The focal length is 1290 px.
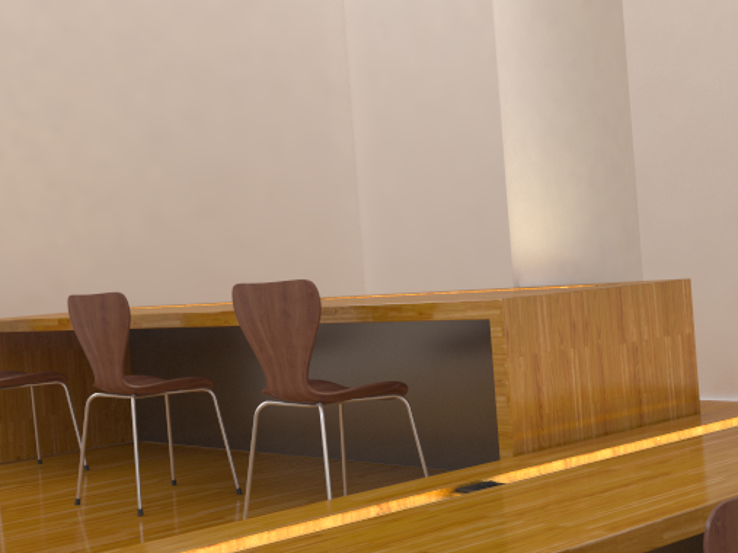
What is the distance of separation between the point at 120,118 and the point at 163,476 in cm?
238

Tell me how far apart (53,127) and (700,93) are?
3074 millimetres

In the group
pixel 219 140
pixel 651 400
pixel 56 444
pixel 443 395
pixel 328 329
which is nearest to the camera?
pixel 651 400

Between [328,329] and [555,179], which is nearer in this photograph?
[555,179]

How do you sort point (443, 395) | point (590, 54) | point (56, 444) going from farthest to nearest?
1. point (56, 444)
2. point (443, 395)
3. point (590, 54)

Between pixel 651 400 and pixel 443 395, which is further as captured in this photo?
pixel 443 395

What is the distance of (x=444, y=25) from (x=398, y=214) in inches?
43.1

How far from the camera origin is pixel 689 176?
570cm

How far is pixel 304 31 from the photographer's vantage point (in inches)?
289

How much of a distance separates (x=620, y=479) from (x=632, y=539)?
0.47 meters

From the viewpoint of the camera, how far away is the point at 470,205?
6804 millimetres

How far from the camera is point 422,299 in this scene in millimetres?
3600

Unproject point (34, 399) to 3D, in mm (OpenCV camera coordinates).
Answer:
(-1359, 501, 5439)

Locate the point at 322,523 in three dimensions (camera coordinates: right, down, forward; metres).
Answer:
(-0.09, 0.48, 2.53)

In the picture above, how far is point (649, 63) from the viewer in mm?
5826

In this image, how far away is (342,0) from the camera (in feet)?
24.7

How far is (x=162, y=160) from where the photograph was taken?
673 centimetres

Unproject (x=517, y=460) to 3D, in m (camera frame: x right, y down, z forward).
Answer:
(0.35, 0.43, 3.01)

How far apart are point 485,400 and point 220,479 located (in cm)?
105

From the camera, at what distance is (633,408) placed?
3398 millimetres

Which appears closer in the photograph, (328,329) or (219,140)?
(328,329)

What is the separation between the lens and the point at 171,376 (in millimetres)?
5733

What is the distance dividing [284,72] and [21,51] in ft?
4.97
